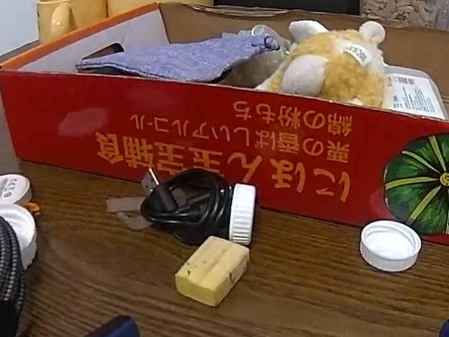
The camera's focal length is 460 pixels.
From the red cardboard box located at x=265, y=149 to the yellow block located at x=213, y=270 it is 0.070 m.
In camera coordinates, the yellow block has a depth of 0.199 m.
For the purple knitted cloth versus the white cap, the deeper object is the purple knitted cloth.
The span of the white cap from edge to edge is 0.030 m.
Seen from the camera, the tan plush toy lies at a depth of 0.207 m.
